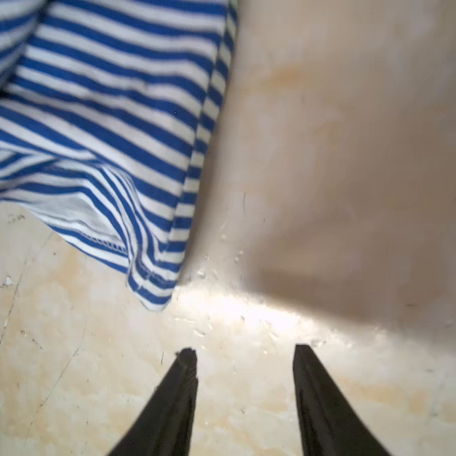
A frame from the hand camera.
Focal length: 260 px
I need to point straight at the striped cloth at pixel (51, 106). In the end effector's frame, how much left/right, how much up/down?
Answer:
Left by 77 mm, up by 80 mm.
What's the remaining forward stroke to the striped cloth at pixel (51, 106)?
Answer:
53 mm.
